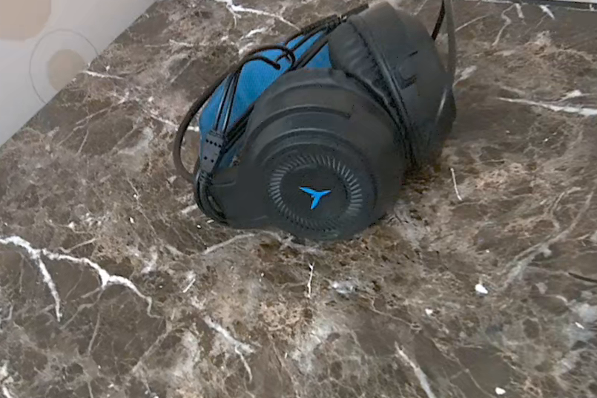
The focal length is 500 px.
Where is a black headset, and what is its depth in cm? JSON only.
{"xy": [320, 135], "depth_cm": 27.3}
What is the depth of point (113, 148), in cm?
51.3
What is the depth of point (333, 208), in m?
0.299
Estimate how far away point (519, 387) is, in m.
0.248
